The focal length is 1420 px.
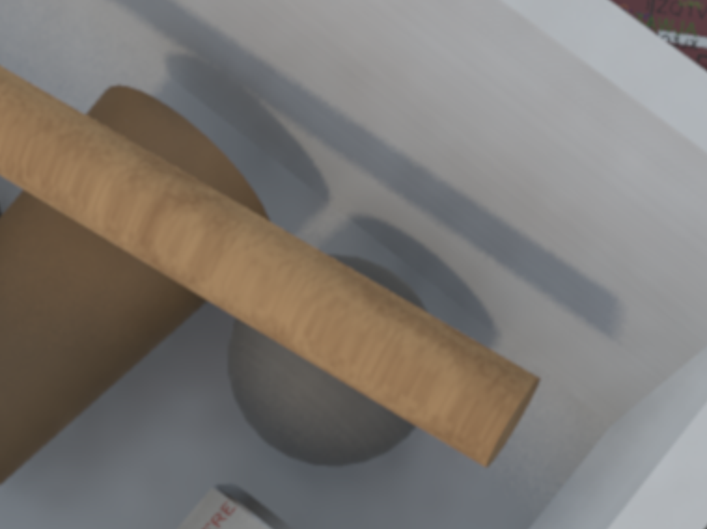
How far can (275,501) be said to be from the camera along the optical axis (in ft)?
1.535

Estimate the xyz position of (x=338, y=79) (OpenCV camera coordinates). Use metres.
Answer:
(-0.004, -0.050, 0.383)

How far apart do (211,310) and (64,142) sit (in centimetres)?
14.0

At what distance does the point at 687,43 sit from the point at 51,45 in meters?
0.259

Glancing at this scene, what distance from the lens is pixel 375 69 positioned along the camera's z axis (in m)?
0.358

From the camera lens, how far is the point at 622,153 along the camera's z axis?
298 millimetres

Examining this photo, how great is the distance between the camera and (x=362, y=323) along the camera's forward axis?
0.333 metres

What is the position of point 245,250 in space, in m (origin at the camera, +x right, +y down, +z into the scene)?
(-0.026, -0.003, 0.341)

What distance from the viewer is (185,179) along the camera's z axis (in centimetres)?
35.3

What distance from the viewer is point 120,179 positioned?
35.0 cm

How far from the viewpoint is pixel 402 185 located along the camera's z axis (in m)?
0.421

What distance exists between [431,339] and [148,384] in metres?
0.172

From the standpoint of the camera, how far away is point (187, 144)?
0.425m

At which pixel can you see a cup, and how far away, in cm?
(49,310), 40.9 cm
